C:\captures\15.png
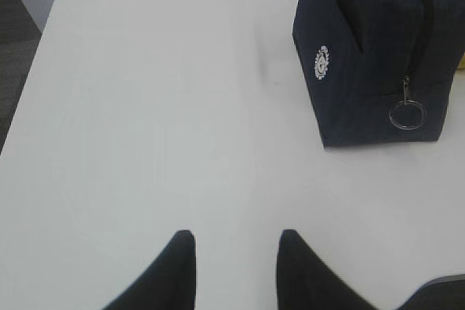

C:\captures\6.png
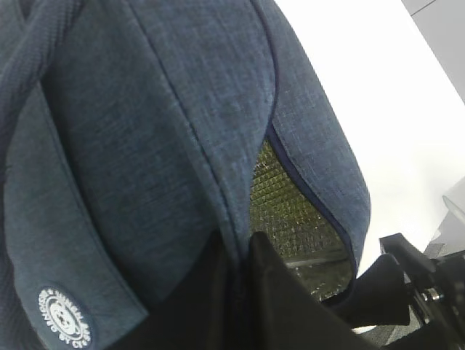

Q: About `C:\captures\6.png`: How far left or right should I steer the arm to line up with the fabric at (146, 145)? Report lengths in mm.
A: left by 30
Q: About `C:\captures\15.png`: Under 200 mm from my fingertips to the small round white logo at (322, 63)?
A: No
